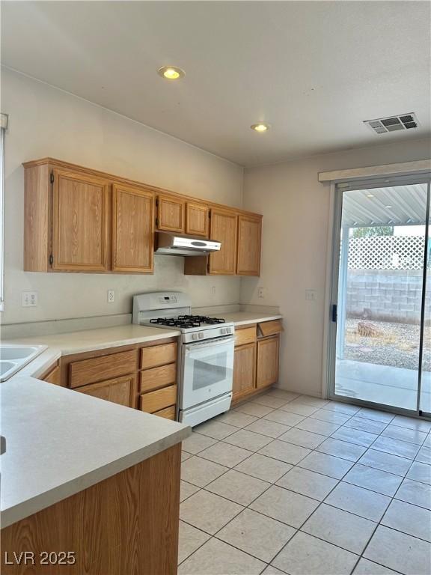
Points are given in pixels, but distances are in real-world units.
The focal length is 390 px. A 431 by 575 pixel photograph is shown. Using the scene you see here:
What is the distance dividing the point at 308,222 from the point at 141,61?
8.77ft

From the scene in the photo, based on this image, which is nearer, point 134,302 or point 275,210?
point 134,302

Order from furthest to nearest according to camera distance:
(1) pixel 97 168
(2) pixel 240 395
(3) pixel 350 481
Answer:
(2) pixel 240 395 > (1) pixel 97 168 > (3) pixel 350 481

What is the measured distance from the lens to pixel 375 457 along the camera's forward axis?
9.98ft

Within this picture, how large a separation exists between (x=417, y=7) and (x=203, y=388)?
300 cm

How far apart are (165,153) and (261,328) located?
2.11 metres

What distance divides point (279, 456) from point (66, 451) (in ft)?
7.62

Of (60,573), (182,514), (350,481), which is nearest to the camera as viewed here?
(60,573)

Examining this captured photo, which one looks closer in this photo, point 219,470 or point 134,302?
point 219,470

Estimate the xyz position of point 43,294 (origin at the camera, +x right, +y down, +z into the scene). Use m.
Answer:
(-1.29, 0.05, 2.94)

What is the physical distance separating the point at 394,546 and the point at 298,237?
326 cm

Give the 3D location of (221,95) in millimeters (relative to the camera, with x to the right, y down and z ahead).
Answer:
(49, -1467, 2980)

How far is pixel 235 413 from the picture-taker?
3955 millimetres

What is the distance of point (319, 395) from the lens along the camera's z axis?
14.8 ft

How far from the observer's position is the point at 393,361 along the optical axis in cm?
411

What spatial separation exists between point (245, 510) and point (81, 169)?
2.49 meters

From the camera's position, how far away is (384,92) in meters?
2.85

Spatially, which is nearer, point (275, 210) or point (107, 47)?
point (107, 47)

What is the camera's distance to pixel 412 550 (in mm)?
2010

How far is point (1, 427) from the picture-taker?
1198mm

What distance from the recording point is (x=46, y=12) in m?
2.07

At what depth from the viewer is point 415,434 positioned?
11.6ft

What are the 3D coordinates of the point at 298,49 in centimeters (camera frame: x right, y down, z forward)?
(50, -142, 233)
